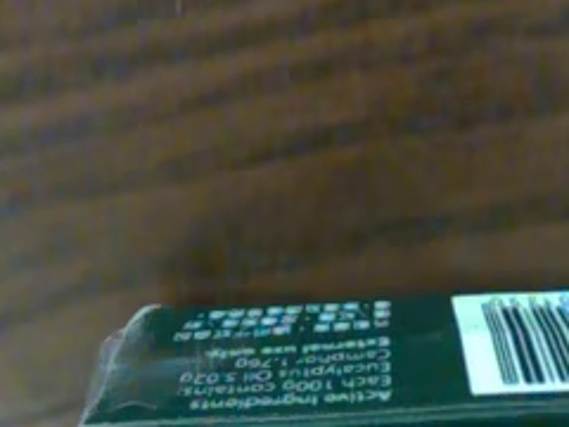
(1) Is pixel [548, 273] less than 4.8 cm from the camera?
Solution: Nope.
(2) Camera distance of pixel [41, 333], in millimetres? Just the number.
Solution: 88
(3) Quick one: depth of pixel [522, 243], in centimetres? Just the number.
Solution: 7.7
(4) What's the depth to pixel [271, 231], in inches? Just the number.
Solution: 3.2
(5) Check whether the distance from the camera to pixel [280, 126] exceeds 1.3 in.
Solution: Yep.
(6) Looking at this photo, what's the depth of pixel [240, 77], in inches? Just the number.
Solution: 3.0
